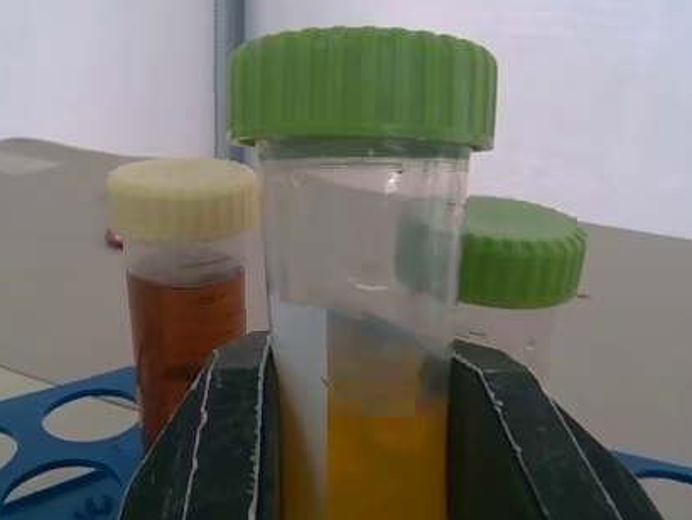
What's the distance to the surface at (174,233) from the camera position in meters? A rough figure will do. Answer: Approx. 0.14 m
what is distance of the green cap at (363,90) to the camera
(in meters) A rough figure will do. Answer: Approx. 0.07 m
If I drew a straight line from the surface at (21,439) to the green cap at (363,90), how long would it be in meters? A rough figure will do. Answer: Approx. 0.14 m
Of the surface at (439,331) and the surface at (21,439), which one is farther from the camera? Answer: The surface at (21,439)
